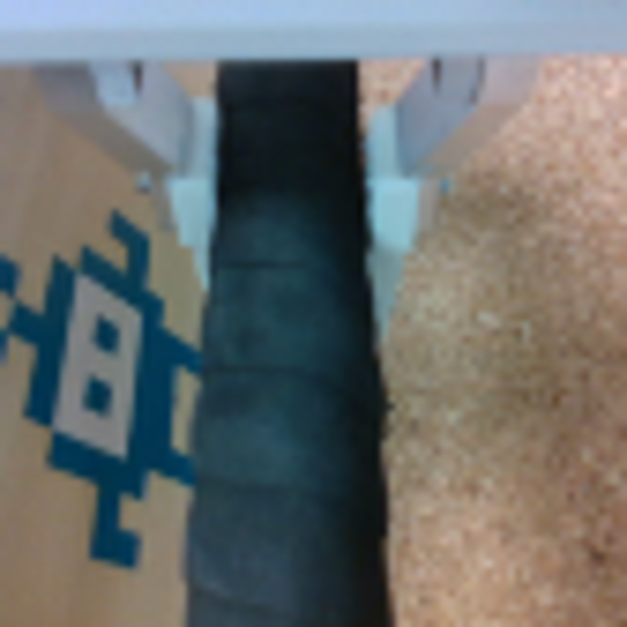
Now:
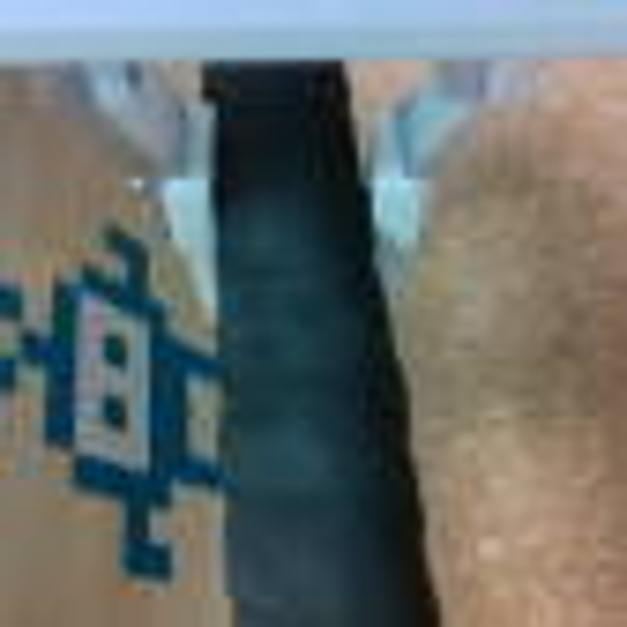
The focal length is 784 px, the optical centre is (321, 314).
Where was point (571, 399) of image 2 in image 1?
out of view
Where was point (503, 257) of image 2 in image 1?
out of view
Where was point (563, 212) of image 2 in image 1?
out of view
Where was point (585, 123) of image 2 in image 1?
out of view
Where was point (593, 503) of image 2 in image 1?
out of view
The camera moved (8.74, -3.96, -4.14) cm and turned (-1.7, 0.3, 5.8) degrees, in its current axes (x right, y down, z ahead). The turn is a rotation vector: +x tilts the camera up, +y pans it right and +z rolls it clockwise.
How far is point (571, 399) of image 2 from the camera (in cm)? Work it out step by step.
Match in image 1: out of view, so can't triangulate
Depth by eye ≈ 24.1 cm
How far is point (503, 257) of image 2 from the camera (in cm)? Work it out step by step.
Match in image 1: out of view, so can't triangulate
Depth by eye ≈ 26.8 cm
